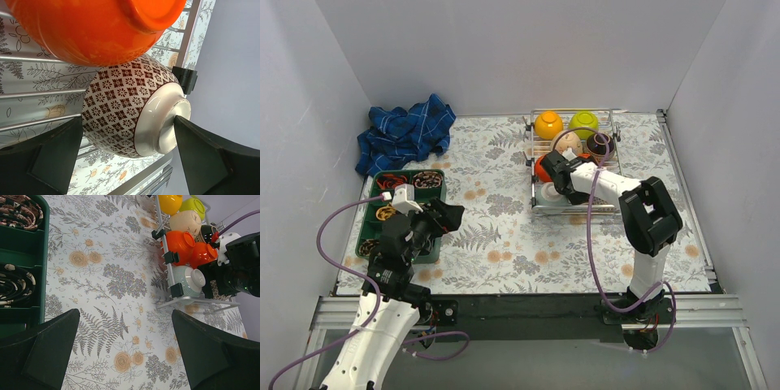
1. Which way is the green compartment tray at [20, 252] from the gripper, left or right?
Left
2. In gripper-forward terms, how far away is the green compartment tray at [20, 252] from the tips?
154 millimeters
